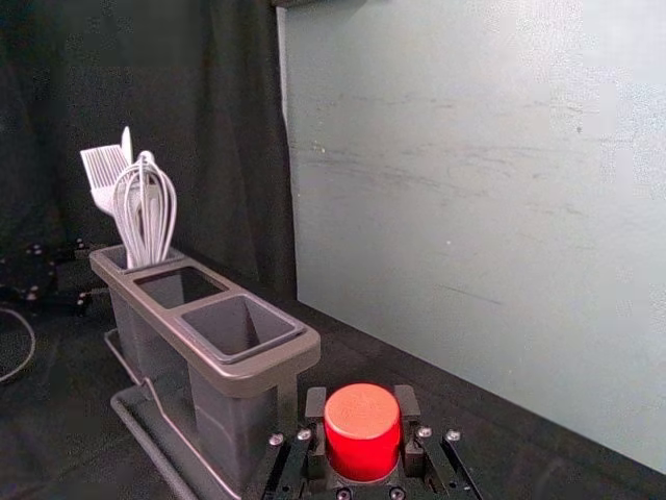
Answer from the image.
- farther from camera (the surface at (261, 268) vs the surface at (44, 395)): The surface at (261, 268)
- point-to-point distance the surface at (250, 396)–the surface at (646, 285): 61.3 centimetres
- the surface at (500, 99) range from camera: 64.1 centimetres
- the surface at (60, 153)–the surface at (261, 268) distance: 50.6 centimetres
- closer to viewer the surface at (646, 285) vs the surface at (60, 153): The surface at (646, 285)
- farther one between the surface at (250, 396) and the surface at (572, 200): The surface at (572, 200)
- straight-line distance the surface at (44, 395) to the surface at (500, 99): 71.4 centimetres
